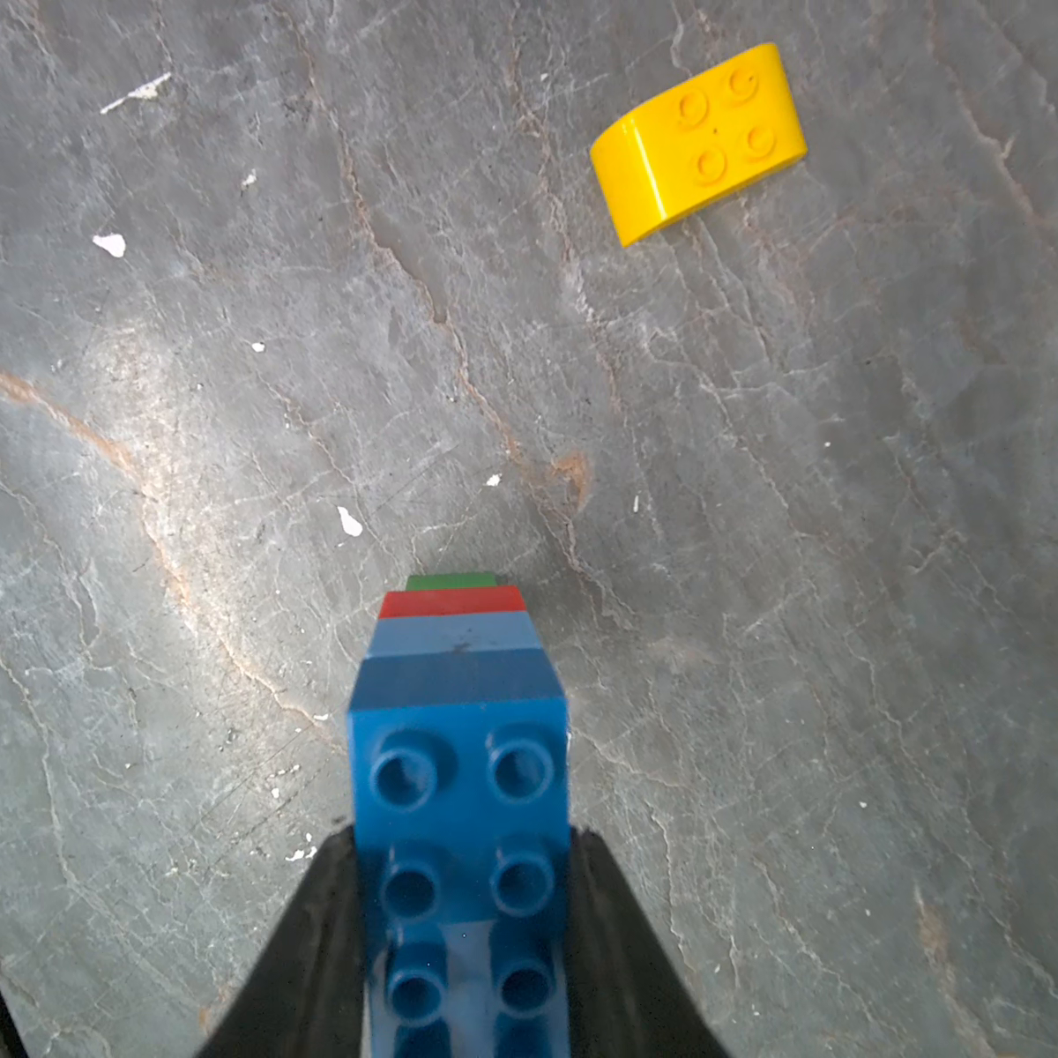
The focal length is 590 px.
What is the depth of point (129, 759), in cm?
22.7
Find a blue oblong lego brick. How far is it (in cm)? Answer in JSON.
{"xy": [453, 633], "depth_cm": 11.0}
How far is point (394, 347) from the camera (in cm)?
20.6
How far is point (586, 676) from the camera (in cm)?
22.7
